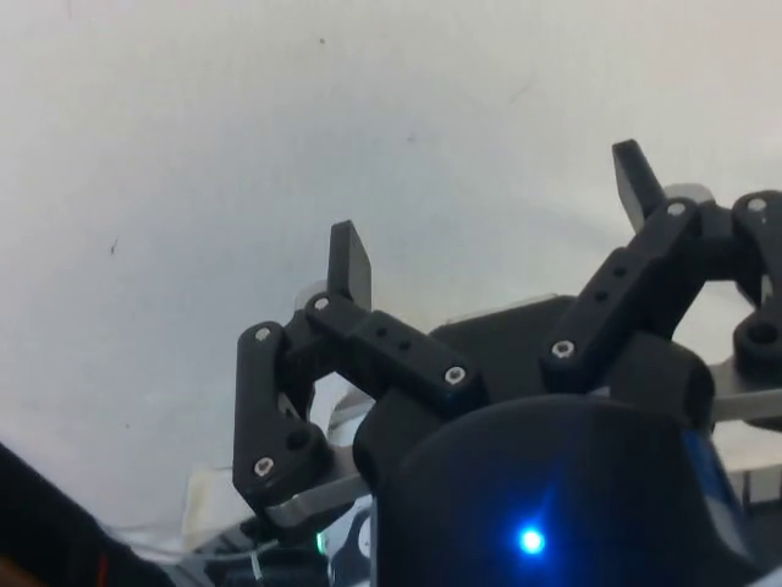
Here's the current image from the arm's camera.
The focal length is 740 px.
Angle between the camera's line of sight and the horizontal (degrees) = 46
